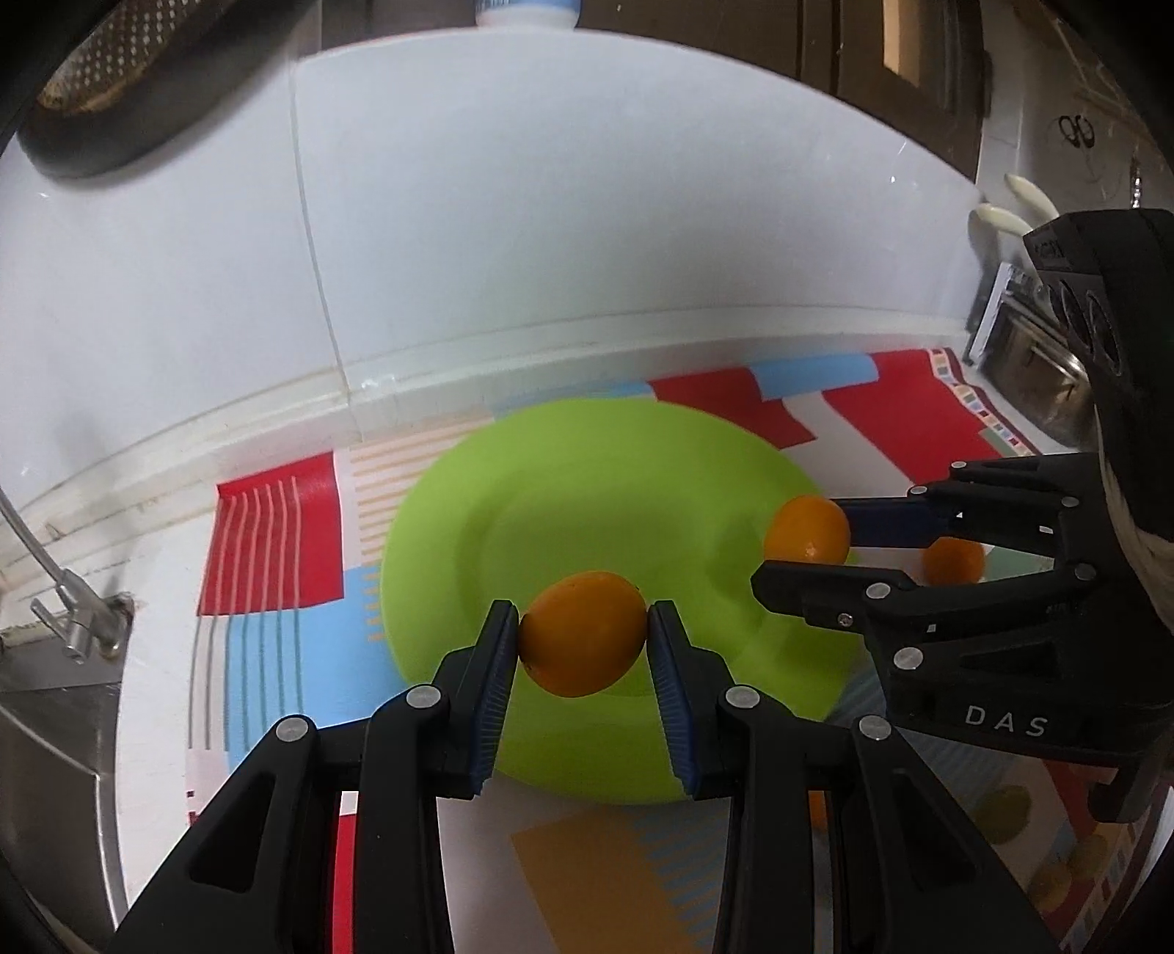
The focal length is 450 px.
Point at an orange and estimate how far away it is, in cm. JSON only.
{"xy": [585, 627], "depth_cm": 10.5}
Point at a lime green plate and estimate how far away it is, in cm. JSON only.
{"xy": [650, 492], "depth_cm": 23.5}
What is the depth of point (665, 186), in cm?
22.0
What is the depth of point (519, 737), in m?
0.14
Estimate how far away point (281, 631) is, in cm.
17.0
